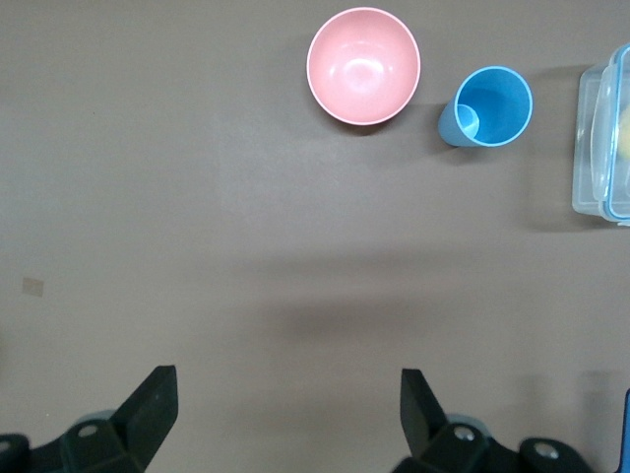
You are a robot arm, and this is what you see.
Camera-to-blue cup at pixel <487, 105> range? Write numbers in words. Four hundred seventy-two millimetres
Depth to the pink bowl at pixel <364, 66>, please. Write numbers in words. Four hundred eighty-seven millimetres
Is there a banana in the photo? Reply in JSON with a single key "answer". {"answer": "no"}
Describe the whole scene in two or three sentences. A pink bowl and a blue cup sit near the top of a plain greyish surface, with a clear, blue-rimmed container partly in view at the right edge. Two black gripper parts reach in from the bottom of the photo, and much of the surface between is empty.
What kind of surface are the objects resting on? A plain greyish flat surface
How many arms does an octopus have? An octopus has eight arms.
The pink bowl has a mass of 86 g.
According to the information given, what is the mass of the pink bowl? The pink bowl has a mass of 86 g.
